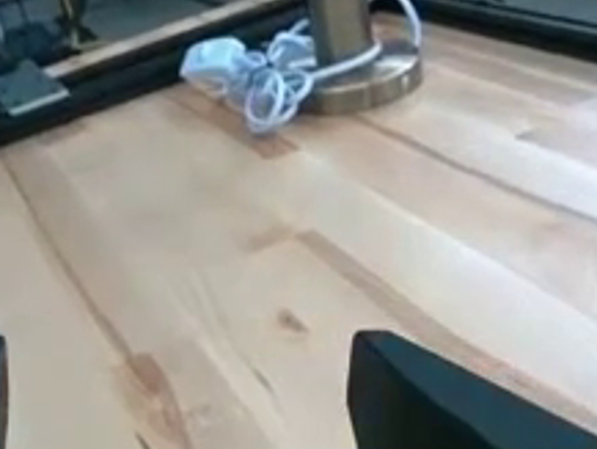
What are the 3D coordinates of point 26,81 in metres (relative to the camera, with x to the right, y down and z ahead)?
(-0.233, -0.123, 0.744)

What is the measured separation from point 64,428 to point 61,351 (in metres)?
0.059

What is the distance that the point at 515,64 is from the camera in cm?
62.7

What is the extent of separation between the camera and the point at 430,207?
0.474 m

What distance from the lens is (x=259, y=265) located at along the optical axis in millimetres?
451

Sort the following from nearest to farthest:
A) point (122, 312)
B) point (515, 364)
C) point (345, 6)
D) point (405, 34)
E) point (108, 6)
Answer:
point (515, 364)
point (122, 312)
point (345, 6)
point (405, 34)
point (108, 6)

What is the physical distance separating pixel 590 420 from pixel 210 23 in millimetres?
572

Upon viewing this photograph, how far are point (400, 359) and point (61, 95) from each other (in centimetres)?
64.6

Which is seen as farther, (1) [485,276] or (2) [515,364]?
(1) [485,276]

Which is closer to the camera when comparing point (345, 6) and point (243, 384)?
point (243, 384)

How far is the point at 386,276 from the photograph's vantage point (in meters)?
0.425

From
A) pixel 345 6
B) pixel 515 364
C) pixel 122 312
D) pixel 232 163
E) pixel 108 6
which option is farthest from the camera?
pixel 108 6

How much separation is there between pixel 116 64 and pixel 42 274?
1.036 feet

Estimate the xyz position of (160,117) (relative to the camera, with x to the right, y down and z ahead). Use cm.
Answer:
(-10.5, -8.1, 67.6)

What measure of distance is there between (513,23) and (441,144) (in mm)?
178

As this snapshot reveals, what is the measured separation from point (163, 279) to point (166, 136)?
20.5cm

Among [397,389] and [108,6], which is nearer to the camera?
[397,389]

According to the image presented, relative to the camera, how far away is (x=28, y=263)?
19.57 inches

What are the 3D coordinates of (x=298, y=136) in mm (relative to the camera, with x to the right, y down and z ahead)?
(-3, -57, 592)

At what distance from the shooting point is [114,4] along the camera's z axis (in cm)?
400.1

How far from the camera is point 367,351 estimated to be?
0.345 ft

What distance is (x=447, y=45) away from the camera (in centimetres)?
68.8

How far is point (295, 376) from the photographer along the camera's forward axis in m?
0.369
